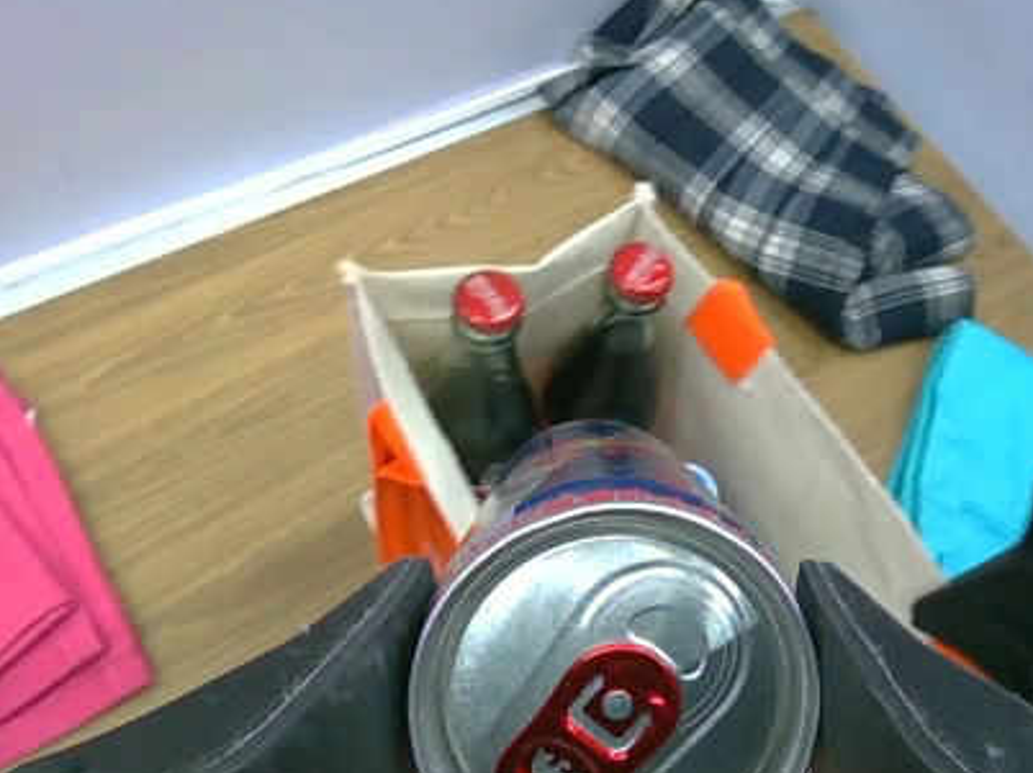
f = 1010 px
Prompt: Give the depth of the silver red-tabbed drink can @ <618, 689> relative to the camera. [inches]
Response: 4.7 in

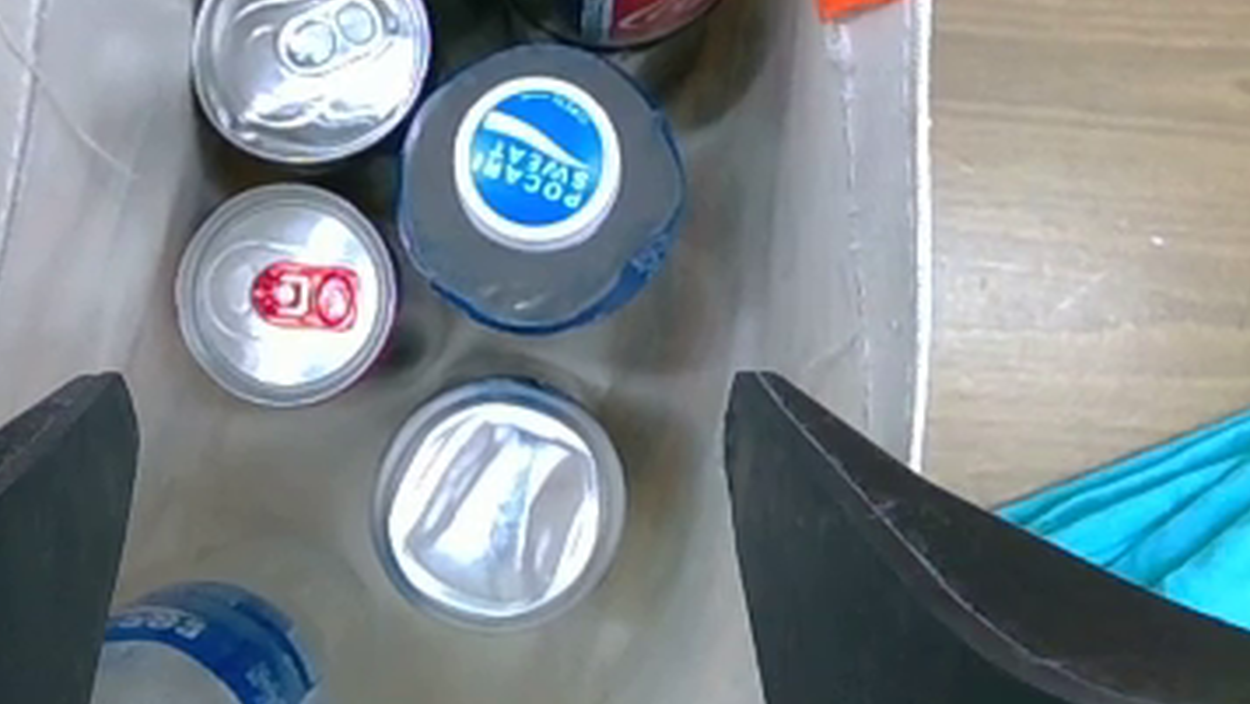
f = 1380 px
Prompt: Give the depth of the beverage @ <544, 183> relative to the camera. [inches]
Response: 9.6 in

